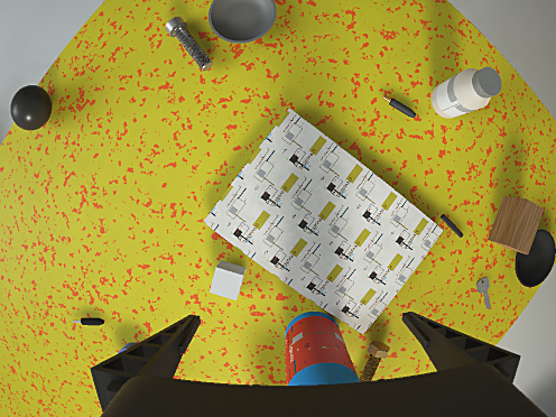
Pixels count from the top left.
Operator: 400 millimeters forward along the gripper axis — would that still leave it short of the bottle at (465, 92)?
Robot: no
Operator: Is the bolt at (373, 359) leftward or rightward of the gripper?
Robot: right
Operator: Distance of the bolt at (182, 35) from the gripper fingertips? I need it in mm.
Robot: roughly 338 millimeters
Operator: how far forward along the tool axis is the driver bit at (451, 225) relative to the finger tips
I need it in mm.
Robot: roughly 218 millimeters
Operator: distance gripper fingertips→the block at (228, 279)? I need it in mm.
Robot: roughly 208 millimeters
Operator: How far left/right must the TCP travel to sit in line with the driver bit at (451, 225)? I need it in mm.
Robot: right by 197 millimeters
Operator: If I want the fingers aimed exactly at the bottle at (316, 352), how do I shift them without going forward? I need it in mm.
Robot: right by 21 millimeters; down by 93 millimeters
